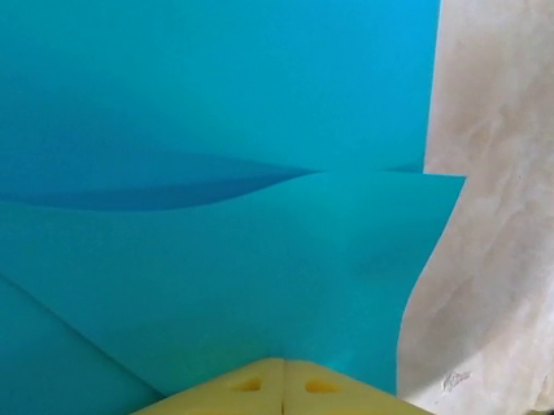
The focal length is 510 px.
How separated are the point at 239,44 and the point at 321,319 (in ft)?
0.176

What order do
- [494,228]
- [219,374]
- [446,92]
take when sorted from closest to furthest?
[219,374] → [446,92] → [494,228]

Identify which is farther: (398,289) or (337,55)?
(398,289)

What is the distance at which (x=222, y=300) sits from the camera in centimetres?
8.2

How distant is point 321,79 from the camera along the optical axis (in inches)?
3.34

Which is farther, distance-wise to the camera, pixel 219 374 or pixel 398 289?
pixel 398 289

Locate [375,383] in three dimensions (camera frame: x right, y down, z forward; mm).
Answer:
(22, 40, 116)

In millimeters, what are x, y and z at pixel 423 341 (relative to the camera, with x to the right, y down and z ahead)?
(36, 33, 127)

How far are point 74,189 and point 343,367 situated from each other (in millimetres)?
68

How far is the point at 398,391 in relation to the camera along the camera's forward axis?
0.125 metres

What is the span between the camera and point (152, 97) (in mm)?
67

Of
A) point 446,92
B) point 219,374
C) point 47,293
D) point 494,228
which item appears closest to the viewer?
point 47,293

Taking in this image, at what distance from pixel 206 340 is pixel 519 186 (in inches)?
3.97

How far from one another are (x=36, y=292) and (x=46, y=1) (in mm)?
34

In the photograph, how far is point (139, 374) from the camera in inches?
2.95

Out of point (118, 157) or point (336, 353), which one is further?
point (336, 353)

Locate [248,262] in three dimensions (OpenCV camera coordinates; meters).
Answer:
(-0.005, 0.009, 0.083)

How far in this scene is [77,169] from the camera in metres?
0.063

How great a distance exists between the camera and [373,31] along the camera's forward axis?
0.090m

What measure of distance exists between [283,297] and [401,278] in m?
0.035

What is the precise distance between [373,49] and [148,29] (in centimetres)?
4.3

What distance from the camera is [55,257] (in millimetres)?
64

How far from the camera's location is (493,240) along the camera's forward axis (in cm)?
13.8
